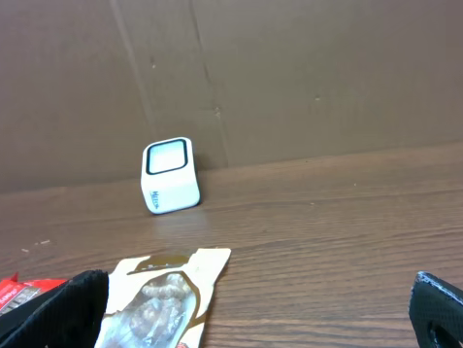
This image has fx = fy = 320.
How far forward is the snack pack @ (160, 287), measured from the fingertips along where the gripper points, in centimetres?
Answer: 18.3 centimetres.
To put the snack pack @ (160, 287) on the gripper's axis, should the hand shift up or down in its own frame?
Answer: Down.
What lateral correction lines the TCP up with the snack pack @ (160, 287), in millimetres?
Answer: Left 104 millimetres.
